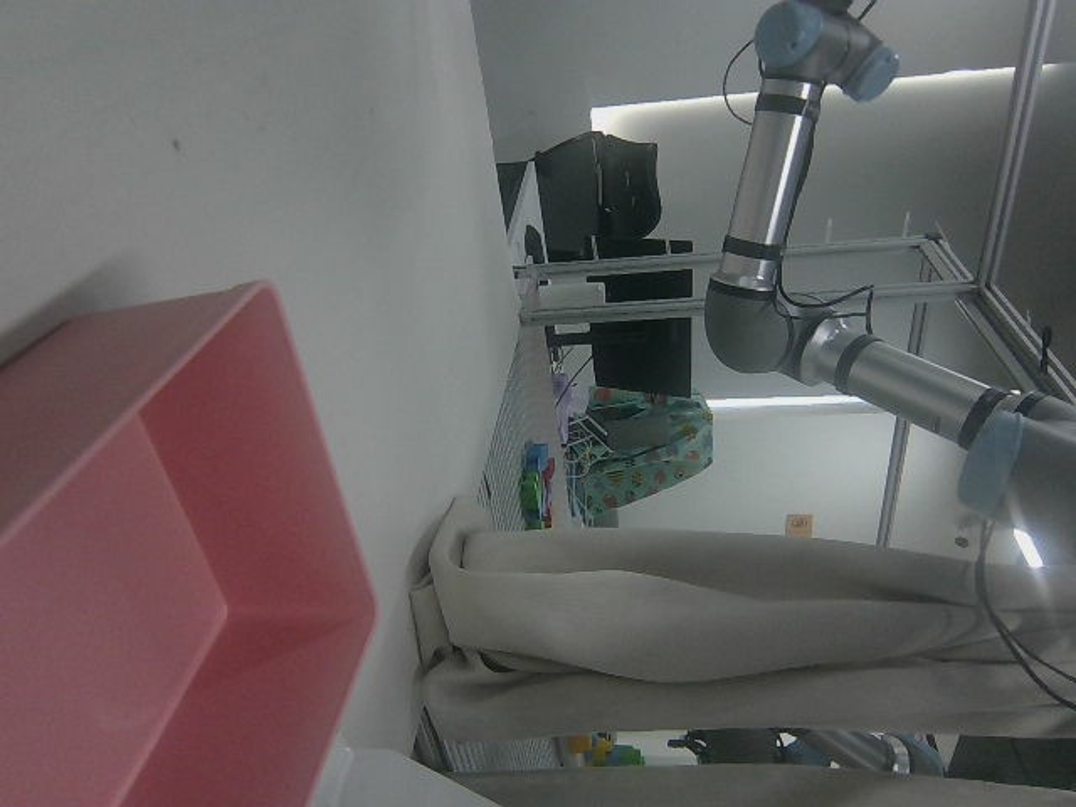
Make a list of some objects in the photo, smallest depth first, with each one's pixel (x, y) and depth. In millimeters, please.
- red plastic box: [187, 596], 469 mm
- beige cloth: [530, 632], 829 mm

